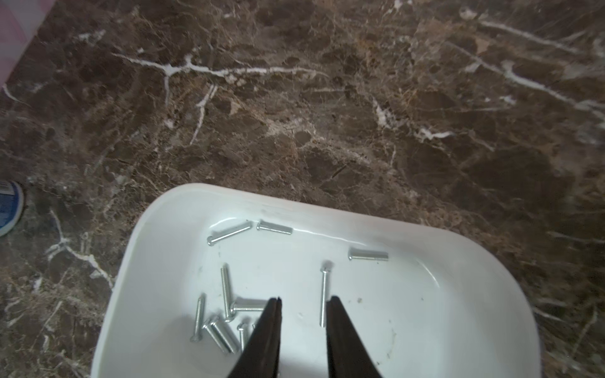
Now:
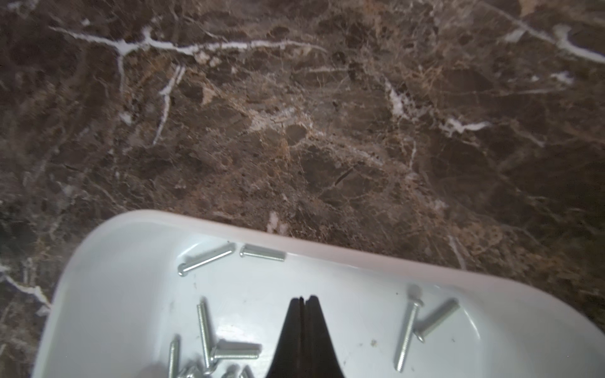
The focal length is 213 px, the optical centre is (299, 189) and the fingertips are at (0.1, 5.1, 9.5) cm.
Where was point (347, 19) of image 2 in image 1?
[344, 52]
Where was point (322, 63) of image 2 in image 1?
[324, 85]
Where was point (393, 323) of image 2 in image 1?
[375, 284]
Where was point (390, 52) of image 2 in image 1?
[377, 78]
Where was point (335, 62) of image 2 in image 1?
[334, 84]
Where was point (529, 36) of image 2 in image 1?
[483, 68]
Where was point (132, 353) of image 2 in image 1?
[171, 301]
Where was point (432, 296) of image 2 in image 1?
[404, 260]
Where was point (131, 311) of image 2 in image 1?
[173, 266]
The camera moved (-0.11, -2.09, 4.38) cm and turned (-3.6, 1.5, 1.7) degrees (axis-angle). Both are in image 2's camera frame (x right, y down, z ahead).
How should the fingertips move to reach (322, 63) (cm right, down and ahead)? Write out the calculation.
Same point in image 1: (324, 85)
Lens distortion: small
With the camera's turn undone = (324, 85) rotated by (3.6, -1.5, -1.7) degrees = (316, 68)
Shift in x = 316 − 322 = -6 px, too small to triangulate
Estimated depth ≈ 17.3 cm
Right of the camera ≈ 1.8 cm
Down from the camera ≈ -9.5 cm
Offset = (right, down, depth) − fingertips = (1.8, -9.5, 17.3) − (0.1, 5.1, 9.5) = (1.7, -14.6, 7.8) cm
Between the fingers? no
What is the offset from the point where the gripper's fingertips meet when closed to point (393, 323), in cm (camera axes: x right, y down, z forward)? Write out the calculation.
Same point in image 1: (375, 284)
Lens distortion: small
With the camera's turn undone = (375, 284) rotated by (3.6, -1.5, -1.7) degrees = (369, 266)
Shift in y = 266 − 323 = -57 px
Pixels from centre = 266 − 189 = 77 px
Depth = (focal length × move down − pixels from centre × move ahead) ÷ shift = (213 × (-2.09) − 77 × 4.38) ÷ (-57) = (-445.17 − 337.26) ÷ (-57) = -782.43 ÷ (-57) = 13.7 cm
Right of the camera ≈ 6.1 cm
Down from the camera ≈ 8.1 cm
Offset = (right, down, depth) − fingertips = (6.1, 8.1, 13.7) − (0.1, 5.1, 9.5) = (6.0, 3.0, 4.2) cm
Between the fingers? no
